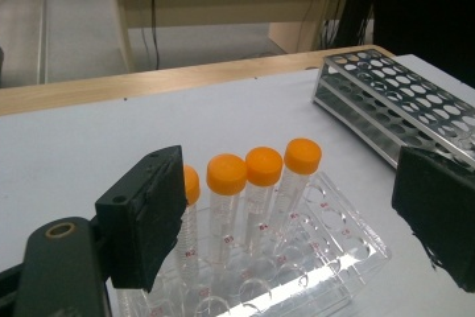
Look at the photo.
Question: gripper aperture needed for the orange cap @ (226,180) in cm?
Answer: 2 cm

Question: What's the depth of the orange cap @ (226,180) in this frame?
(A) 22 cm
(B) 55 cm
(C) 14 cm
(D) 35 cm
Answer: (C) 14 cm

